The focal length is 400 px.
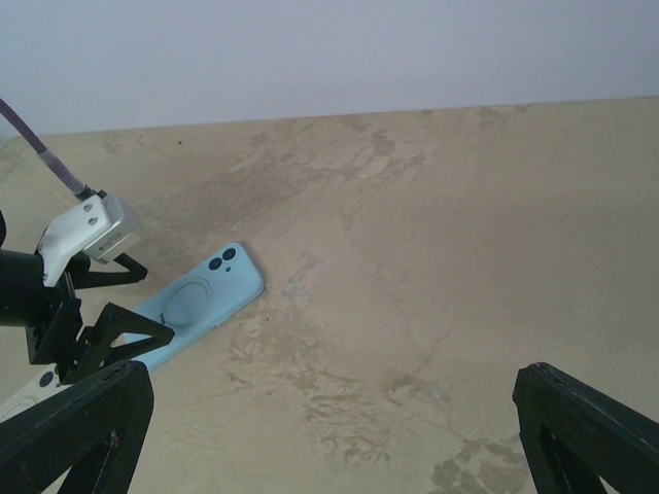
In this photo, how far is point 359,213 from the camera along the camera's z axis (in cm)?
43.3

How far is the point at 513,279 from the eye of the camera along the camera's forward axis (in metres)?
0.34

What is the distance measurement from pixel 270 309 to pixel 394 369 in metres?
0.14

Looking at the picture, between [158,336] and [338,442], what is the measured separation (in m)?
0.18

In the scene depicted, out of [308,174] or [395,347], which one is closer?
[395,347]

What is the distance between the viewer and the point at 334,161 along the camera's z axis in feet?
1.61

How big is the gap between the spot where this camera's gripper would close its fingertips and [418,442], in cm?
23.7

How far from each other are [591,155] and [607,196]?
0.05 metres

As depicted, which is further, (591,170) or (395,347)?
(591,170)

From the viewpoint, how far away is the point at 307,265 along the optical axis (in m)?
0.41

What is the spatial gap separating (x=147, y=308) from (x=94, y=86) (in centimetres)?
39.7

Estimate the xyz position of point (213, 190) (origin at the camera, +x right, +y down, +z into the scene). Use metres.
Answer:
(-0.150, -0.070, 0.520)

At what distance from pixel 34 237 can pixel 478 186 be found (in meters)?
0.60

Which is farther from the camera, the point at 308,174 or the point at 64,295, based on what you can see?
the point at 308,174

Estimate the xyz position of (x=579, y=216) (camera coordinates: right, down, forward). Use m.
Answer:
(0.225, -0.025, 0.361)

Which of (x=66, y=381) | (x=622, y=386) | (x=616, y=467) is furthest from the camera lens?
(x=66, y=381)

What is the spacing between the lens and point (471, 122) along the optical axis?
46.4cm

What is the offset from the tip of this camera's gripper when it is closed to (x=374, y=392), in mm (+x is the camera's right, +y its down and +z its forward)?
(35, 86, 228)

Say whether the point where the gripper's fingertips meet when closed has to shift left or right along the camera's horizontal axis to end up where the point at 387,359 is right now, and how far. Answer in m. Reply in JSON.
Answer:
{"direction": "right", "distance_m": 0.048}

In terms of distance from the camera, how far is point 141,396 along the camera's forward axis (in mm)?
91

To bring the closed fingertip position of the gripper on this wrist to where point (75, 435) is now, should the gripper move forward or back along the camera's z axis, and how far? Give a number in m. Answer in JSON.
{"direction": "back", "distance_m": 0.027}

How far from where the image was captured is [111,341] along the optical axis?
1.002ft

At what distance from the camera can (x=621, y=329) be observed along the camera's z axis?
0.983 feet

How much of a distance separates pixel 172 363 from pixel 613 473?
0.39m

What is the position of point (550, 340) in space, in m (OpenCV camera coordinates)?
(0.171, 0.074, 0.310)

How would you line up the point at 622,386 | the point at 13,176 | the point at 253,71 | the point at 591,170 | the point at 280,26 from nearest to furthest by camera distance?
the point at 622,386, the point at 591,170, the point at 280,26, the point at 253,71, the point at 13,176

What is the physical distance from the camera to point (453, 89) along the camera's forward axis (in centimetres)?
46.9
